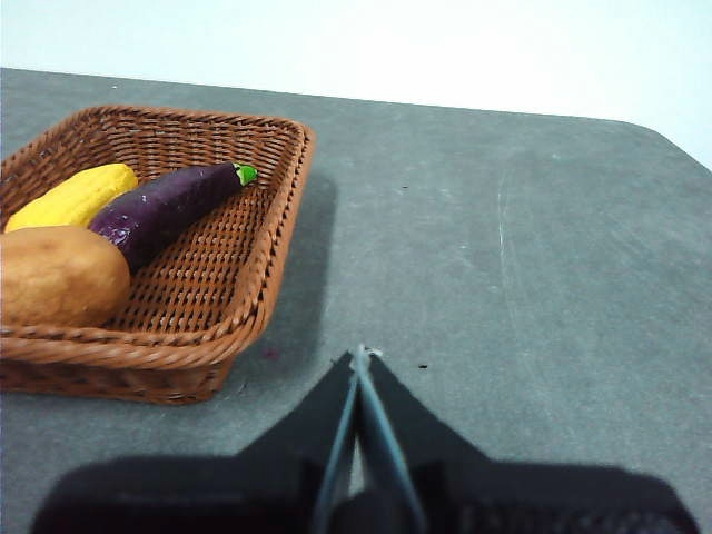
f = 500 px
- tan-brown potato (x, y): column 56, row 275
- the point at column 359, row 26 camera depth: 65 cm.
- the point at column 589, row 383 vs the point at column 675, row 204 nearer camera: The point at column 589, row 383.
